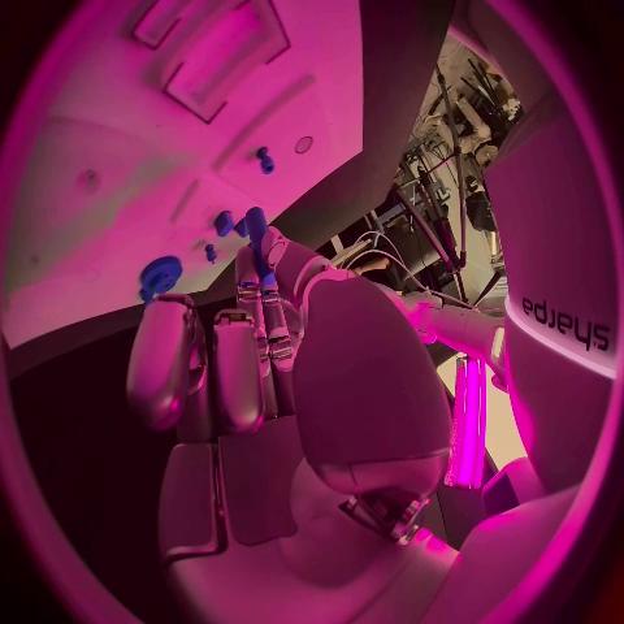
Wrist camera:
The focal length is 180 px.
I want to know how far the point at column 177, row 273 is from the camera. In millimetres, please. The point at column 177, row 273 sits about 209 mm away.
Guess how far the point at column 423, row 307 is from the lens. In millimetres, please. 434 mm from the camera.
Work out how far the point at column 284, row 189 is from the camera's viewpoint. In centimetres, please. Looks like 22.4 cm.
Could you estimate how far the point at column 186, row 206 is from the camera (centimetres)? 14.4 cm, roughly.
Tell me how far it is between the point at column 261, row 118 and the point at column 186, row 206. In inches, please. That's roughly 4.0 in.
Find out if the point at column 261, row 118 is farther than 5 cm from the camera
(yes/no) Yes.
